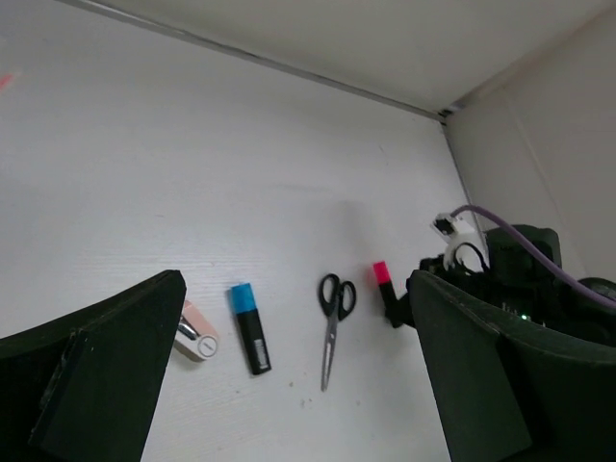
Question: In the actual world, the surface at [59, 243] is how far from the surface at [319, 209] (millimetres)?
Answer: 342 mm

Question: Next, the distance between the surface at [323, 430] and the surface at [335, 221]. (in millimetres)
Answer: 294 mm

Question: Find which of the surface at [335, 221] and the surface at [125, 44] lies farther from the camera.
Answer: The surface at [335, 221]

